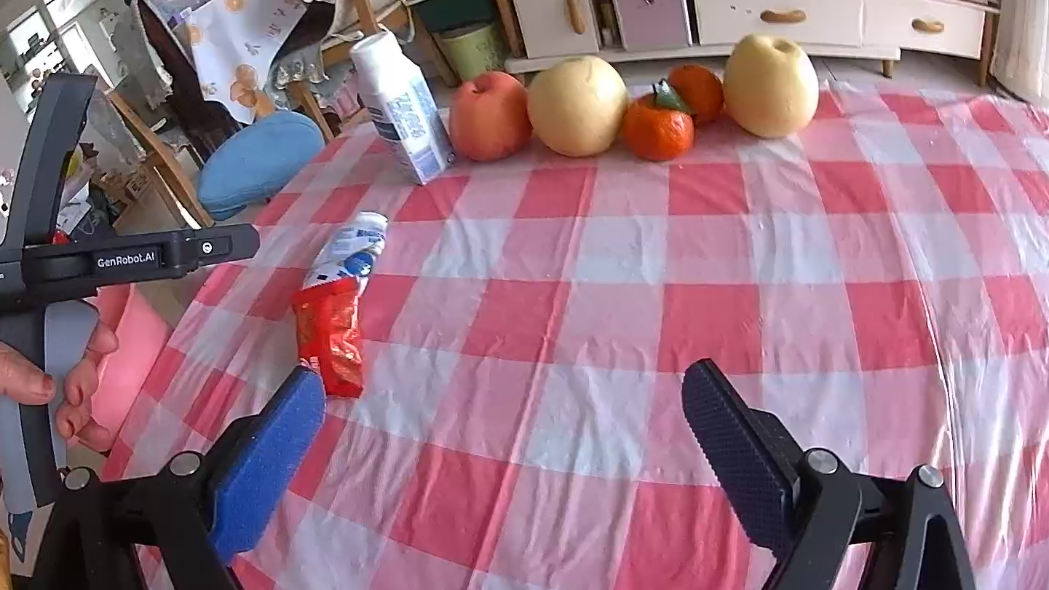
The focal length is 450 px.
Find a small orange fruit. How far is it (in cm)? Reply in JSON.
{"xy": [692, 81], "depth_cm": 30.9}
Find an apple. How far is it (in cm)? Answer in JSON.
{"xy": [491, 127], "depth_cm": 35.3}
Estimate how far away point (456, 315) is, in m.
0.27
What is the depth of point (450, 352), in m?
0.25
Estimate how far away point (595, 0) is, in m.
1.21
